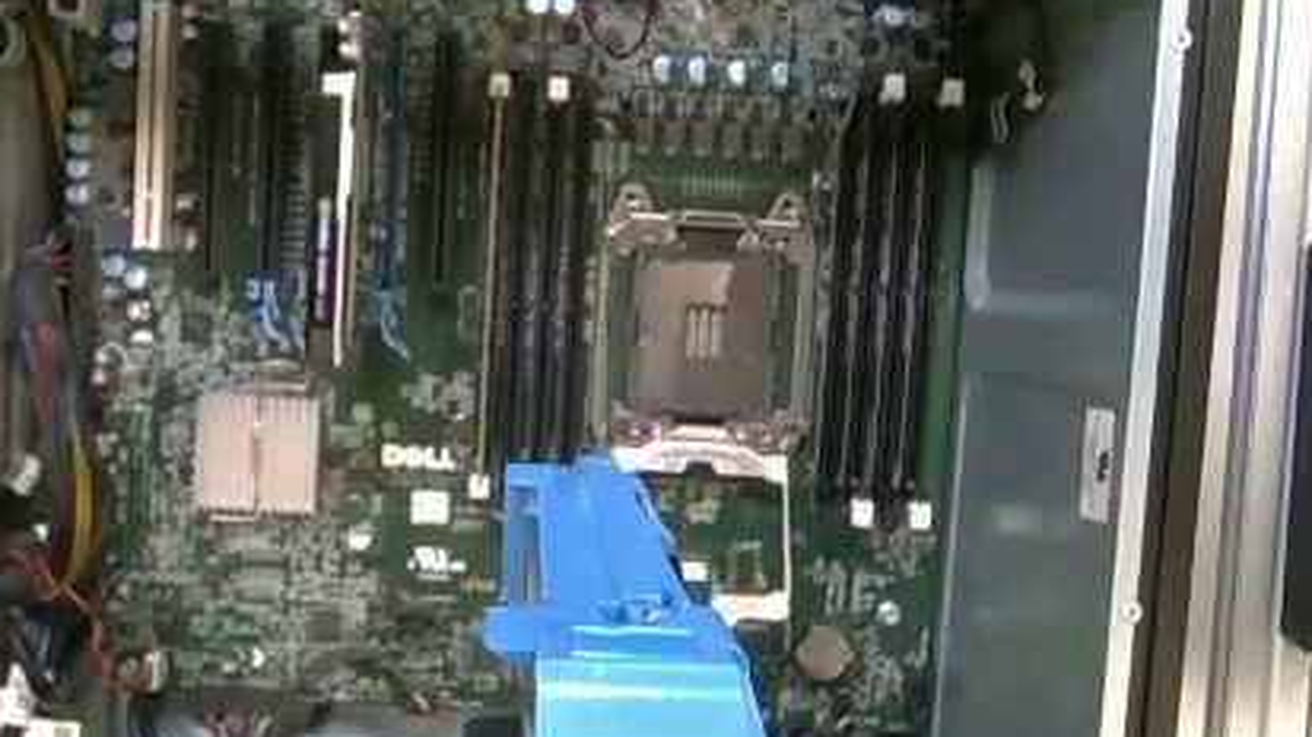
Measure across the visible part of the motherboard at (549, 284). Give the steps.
Actual size ≈ 30.7 cm
Opposite edges: (100, 263), (953, 304)
Size in the image = √((953 - 100)² + (304 - 263)²) = 854 px
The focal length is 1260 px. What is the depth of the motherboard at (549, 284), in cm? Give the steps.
Depth = focal length · actual size / size in the image = 1260 · 30.7 / 854 = 45.3 cm
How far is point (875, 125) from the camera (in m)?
0.45
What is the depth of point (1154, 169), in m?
0.31
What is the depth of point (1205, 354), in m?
0.31
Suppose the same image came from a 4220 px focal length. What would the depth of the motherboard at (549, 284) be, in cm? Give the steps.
Depth = focal length · actual size / size in the image = 4220 · 30.7 / 854 = 151.7 cm
